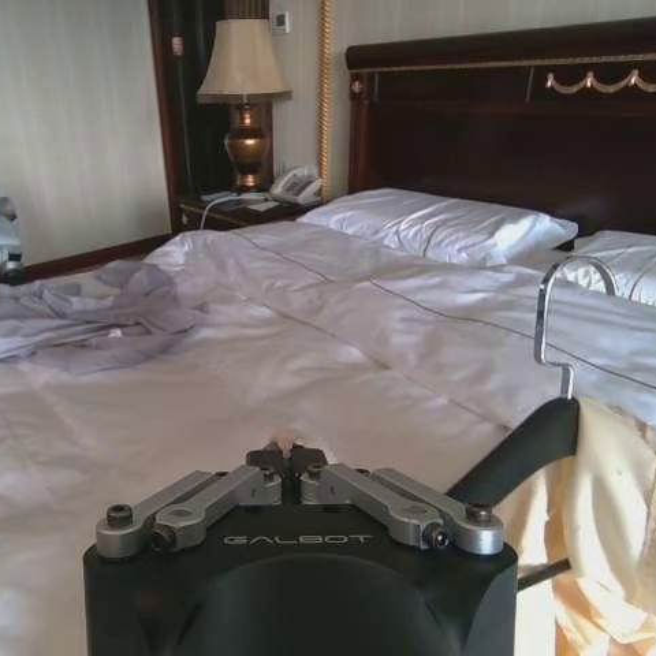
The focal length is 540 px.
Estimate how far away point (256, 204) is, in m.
2.33
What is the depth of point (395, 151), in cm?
210.2
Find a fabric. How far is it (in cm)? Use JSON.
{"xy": [439, 228], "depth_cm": 164.9}
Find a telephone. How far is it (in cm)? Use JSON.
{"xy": [299, 185], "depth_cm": 235.2}
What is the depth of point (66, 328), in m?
1.13
